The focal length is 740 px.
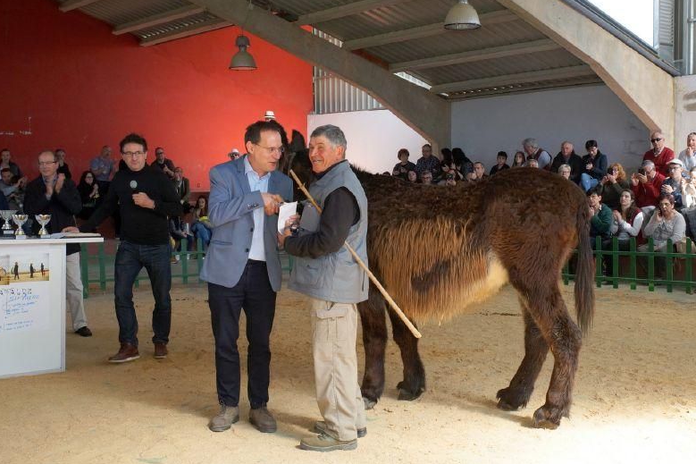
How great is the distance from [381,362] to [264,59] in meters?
18.6

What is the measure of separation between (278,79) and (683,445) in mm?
20162

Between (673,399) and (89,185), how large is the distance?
13.7m

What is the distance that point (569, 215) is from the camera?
4.82m

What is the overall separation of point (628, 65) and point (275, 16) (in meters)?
7.36

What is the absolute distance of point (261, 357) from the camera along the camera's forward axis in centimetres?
467

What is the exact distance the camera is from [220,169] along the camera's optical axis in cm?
448

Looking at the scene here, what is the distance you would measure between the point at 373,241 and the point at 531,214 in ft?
3.71

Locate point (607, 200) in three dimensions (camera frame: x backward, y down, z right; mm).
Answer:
(-12594, -535, 4445)

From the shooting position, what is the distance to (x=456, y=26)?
11.5m

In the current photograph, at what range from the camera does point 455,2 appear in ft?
43.4

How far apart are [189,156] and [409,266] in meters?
16.5

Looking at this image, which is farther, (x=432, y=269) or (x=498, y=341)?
(x=498, y=341)

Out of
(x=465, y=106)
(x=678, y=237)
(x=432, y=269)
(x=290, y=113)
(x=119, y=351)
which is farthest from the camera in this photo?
(x=290, y=113)

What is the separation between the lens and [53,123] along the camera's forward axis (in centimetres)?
1801

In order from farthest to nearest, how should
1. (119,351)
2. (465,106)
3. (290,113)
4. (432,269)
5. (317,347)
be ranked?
1. (290,113)
2. (465,106)
3. (119,351)
4. (432,269)
5. (317,347)

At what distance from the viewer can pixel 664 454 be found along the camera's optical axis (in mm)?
4146

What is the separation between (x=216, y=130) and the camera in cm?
2132

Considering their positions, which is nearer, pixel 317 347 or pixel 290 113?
pixel 317 347

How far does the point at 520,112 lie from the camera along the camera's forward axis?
717 inches

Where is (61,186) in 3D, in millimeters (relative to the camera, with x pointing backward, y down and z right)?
(-6890, -424, -2665)

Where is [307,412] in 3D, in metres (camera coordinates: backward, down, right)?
(-4.97, 1.21, -0.27)

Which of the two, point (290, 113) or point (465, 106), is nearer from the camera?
point (465, 106)
